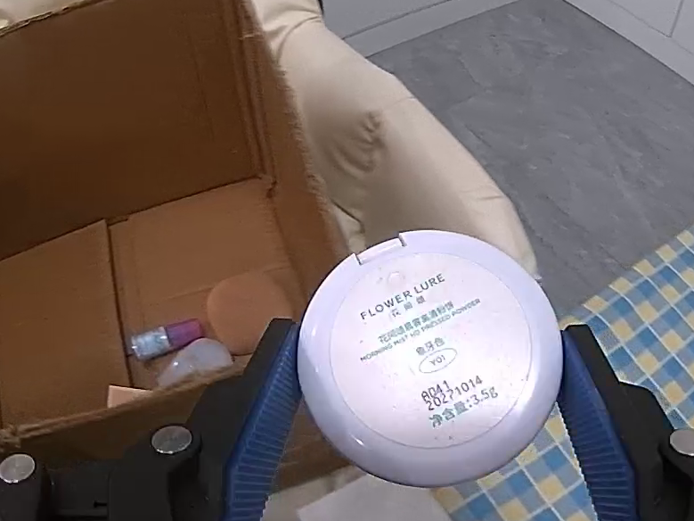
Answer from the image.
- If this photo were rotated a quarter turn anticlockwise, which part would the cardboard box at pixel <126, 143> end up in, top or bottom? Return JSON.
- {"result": "bottom"}
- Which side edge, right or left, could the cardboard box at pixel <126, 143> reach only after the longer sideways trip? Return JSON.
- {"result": "right"}
